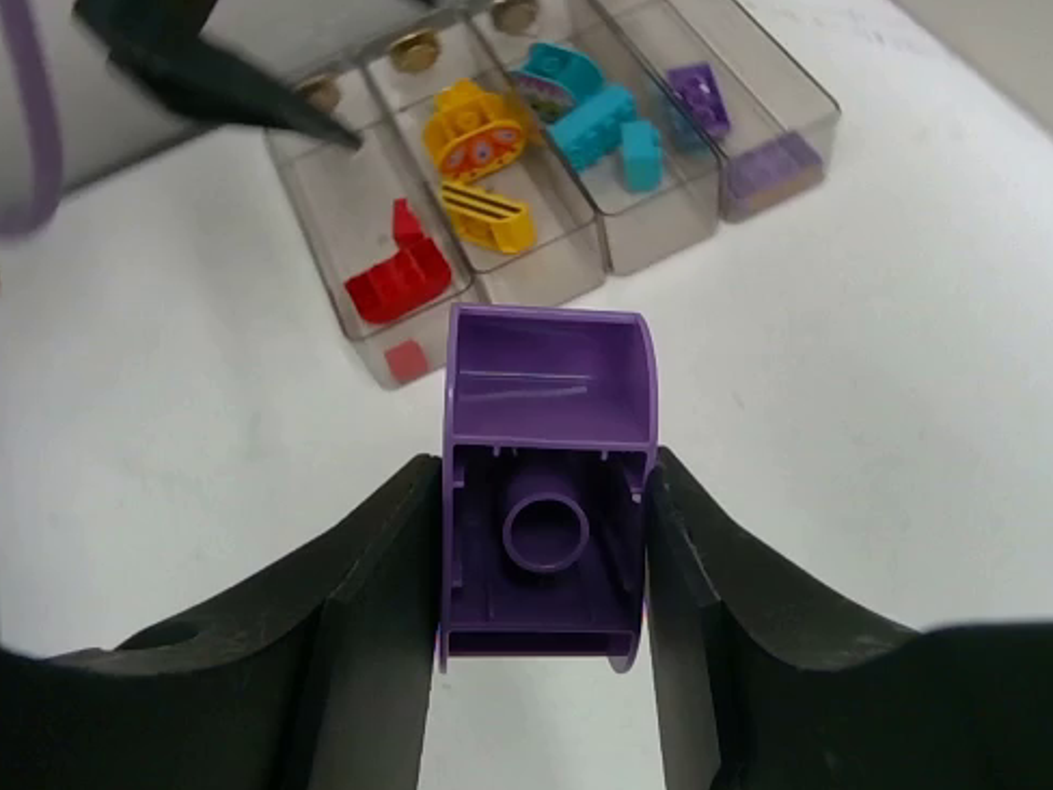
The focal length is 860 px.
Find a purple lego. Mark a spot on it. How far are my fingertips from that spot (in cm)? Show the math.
Where the fingertips would meet: at (545, 470), depth ≈ 14.9 cm
Purple lego: at (551, 430), depth ≈ 13.1 cm
Ahead = object depth - fingertip depth = 13.1 - 14.9 = -1.8 cm
Right of the fingertips ≈ 0.1 cm
Down from the fingertips ≈ -0.8 cm
Straight-line distance = √(ahead² + right² + down²) = √((-1.8)² + 0.1² + (-0.8)²) = 2.0 cm
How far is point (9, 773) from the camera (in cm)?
3.9
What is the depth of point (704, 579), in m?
0.09
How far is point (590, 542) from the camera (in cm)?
14.3
